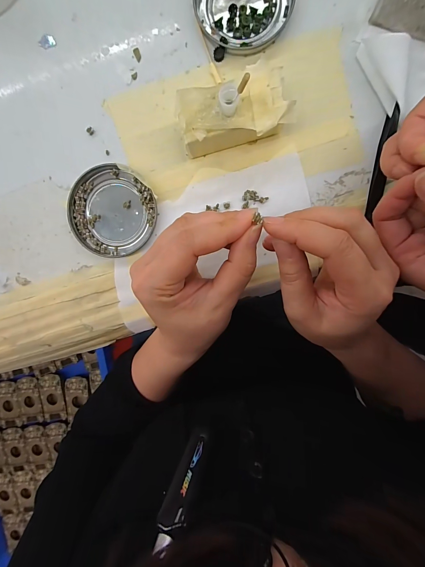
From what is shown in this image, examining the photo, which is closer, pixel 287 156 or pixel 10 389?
pixel 287 156

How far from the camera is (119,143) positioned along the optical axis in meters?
0.243

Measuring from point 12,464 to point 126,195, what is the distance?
70.0 centimetres

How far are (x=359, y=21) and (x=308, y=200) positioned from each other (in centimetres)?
14.4

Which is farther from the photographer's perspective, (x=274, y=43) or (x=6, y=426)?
(x=6, y=426)

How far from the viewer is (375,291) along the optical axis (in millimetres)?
151

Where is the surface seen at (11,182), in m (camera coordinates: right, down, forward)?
(-0.192, -0.096, 0.256)

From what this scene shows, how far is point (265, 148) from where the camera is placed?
230mm

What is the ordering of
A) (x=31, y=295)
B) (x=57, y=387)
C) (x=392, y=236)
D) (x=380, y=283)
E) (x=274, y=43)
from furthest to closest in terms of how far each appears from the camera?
(x=57, y=387) > (x=31, y=295) > (x=274, y=43) > (x=392, y=236) > (x=380, y=283)

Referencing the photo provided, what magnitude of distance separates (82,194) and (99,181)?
1.9 cm

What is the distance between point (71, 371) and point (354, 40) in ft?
2.199

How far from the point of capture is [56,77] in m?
0.241

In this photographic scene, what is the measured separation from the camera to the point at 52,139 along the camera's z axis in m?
0.248

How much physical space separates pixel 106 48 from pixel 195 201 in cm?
15.4

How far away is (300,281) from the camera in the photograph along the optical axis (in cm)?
17.1

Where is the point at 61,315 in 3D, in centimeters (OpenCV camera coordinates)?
(-14.3, 3.0, 25.3)

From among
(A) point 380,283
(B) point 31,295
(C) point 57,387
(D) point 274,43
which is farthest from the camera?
(C) point 57,387

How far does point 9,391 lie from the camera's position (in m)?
0.585

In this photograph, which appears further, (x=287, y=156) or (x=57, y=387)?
(x=57, y=387)

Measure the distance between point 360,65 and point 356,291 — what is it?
0.198 meters

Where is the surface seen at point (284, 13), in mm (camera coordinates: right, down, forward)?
(59, -221, 220)

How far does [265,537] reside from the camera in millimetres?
155

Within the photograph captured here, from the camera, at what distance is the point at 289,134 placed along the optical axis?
227 mm
